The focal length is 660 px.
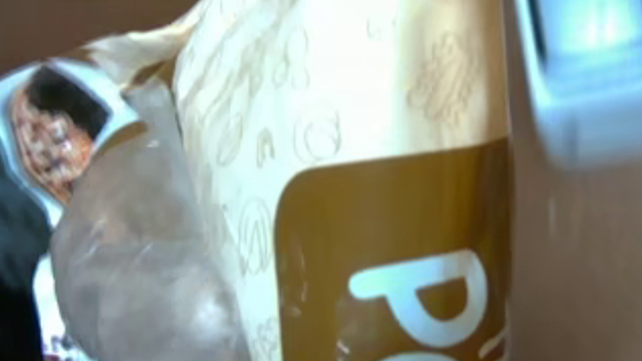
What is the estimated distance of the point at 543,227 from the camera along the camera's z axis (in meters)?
0.433

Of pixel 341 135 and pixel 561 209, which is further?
pixel 561 209

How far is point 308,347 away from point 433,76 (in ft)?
0.099

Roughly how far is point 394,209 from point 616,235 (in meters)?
0.388

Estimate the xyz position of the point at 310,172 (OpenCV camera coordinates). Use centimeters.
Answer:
(-0.1, -0.1, 6.7)

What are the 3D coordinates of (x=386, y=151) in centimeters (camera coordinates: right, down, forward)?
(0.7, -0.3, 6.4)

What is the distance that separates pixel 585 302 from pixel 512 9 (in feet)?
0.638

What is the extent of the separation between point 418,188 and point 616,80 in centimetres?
35.5

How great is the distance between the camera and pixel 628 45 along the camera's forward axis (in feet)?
1.209

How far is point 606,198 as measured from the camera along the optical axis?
0.416 metres

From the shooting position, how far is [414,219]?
6.4 cm

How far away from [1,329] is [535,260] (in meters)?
0.315

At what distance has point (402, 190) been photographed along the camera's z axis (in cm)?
6.4

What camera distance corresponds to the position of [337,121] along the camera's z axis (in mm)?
67

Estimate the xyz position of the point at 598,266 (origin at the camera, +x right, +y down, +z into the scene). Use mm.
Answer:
(179, 55, 403)

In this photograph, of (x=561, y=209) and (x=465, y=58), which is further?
(x=561, y=209)

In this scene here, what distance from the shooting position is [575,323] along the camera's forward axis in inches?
15.65

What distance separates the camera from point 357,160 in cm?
6.5

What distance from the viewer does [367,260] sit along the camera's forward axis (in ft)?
0.213

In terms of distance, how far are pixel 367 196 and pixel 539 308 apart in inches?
15.15
